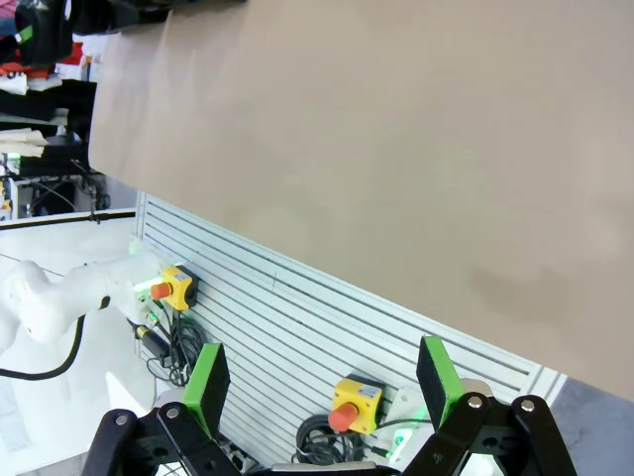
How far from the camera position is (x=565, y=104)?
10.70 inches

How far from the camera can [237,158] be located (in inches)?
19.95

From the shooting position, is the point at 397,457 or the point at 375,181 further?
the point at 397,457

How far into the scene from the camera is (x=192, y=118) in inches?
21.72

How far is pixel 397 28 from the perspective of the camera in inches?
13.81

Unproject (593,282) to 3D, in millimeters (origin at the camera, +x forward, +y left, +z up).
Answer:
(279, -274, -37)

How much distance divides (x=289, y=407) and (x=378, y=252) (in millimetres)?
470

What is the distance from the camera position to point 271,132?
1.528 ft

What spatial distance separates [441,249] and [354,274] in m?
0.111

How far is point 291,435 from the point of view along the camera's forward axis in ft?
2.364

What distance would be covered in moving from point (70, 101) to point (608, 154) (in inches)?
80.89

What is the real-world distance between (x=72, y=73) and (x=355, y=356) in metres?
3.223

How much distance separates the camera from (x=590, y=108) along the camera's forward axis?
0.257 meters

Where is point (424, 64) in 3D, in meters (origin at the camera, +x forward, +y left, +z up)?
(0.344, -0.117, 0.193)

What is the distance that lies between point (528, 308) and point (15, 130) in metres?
2.030

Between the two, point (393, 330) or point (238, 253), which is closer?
point (393, 330)

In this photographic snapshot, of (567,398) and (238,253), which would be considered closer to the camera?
(238,253)

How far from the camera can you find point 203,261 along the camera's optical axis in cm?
79.5

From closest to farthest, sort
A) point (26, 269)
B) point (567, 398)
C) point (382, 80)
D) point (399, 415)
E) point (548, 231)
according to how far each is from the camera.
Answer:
point (548, 231) < point (382, 80) < point (399, 415) < point (26, 269) < point (567, 398)

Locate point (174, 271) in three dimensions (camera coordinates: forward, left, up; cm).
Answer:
(80.1, 33.1, -6.3)

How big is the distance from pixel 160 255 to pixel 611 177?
0.936m

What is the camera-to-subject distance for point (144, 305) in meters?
0.835

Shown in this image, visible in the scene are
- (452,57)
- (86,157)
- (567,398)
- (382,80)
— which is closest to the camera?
(452,57)
